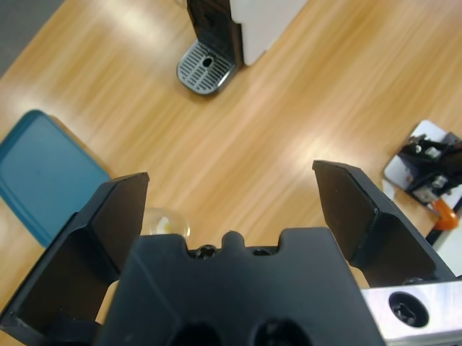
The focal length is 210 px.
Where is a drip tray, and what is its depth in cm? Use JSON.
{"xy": [204, 71], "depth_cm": 34.9}
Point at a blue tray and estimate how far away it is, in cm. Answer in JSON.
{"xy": [50, 176], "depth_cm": 38.5}
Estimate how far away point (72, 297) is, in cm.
6.8
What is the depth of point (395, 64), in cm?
34.4
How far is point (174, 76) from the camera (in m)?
0.380
